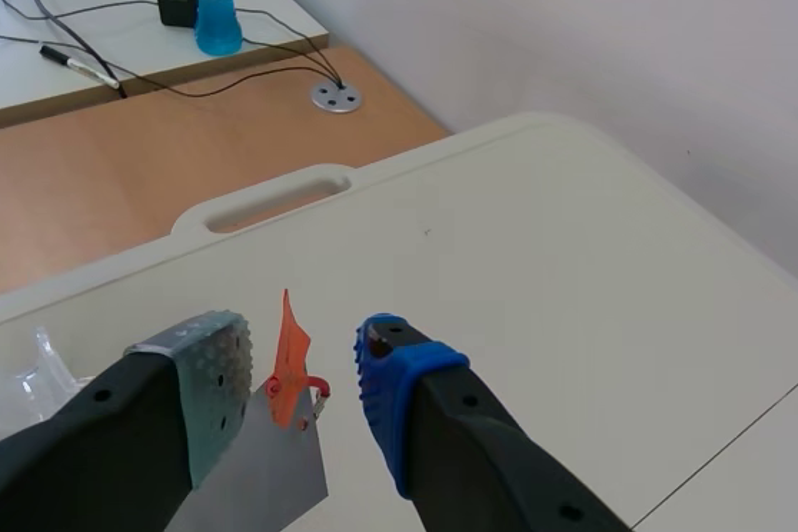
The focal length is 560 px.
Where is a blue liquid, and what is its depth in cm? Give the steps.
Location: (219, 33)
Edge pixels: (196, 20), (236, 20)
Size in pixels = 236 − 196 = 40 px
True size ≈ 5.7 cm
Depth = focal length × true size ÷ size in pixels = 560 × 5.7 ÷ 40 = 79.8 cm
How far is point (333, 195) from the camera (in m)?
0.362
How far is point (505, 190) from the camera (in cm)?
38.7
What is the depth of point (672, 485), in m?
0.272
